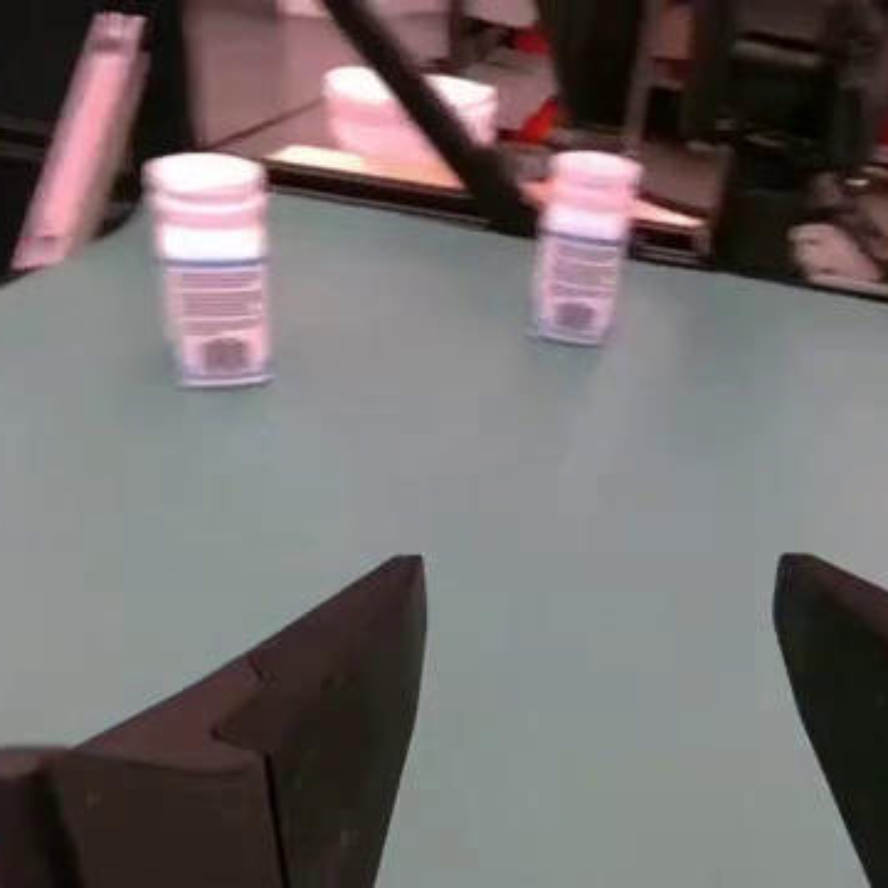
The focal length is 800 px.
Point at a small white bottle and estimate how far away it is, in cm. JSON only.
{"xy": [208, 186], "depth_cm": 28.9}
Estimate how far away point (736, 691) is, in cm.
22.8
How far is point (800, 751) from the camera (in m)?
0.214
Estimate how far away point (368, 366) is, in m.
0.353
